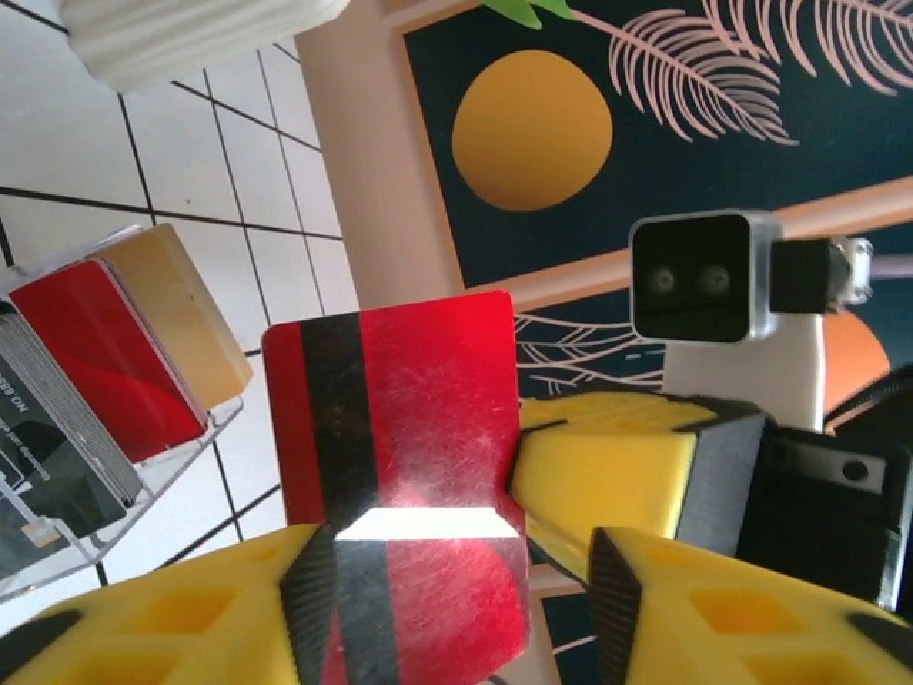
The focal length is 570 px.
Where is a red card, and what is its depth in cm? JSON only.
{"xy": [415, 430], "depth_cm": 11.0}
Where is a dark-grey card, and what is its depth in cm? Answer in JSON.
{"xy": [43, 457], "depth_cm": 20.2}
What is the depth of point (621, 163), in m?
0.628
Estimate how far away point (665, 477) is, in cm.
12.2
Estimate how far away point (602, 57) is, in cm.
62.1
